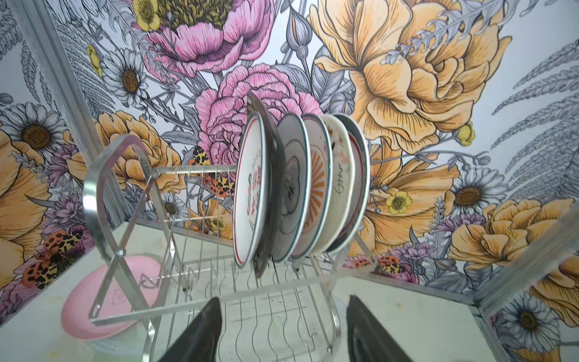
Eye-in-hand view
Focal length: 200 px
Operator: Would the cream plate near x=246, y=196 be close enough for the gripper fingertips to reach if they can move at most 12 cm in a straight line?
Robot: no
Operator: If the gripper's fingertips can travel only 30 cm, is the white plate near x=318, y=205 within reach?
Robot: yes
